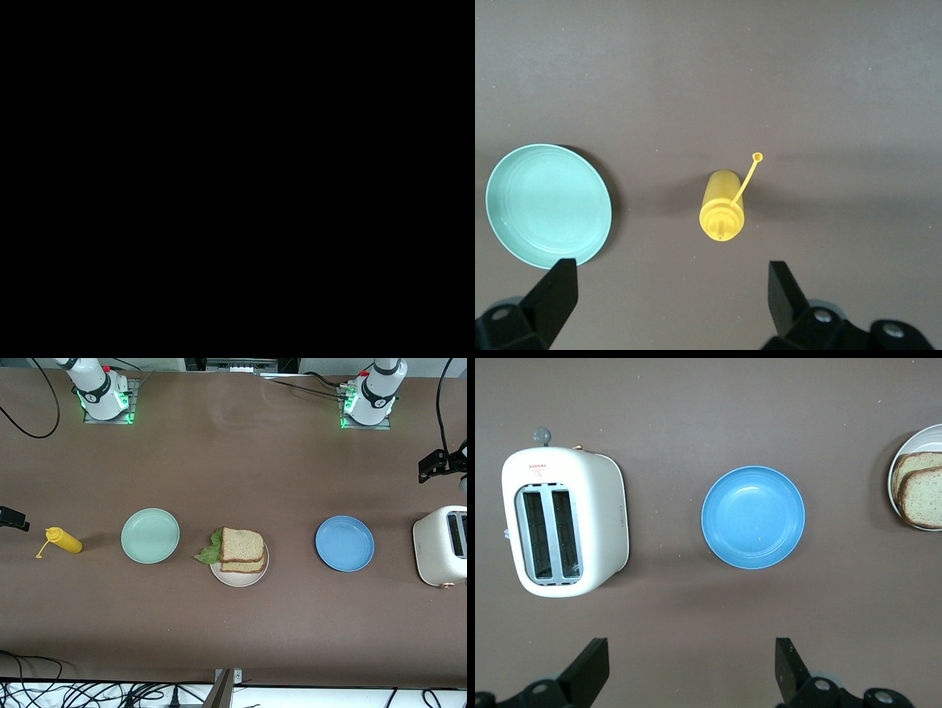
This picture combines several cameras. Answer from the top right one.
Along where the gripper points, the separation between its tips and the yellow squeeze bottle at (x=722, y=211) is 17.2 centimeters.
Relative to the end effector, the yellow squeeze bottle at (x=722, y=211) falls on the right.
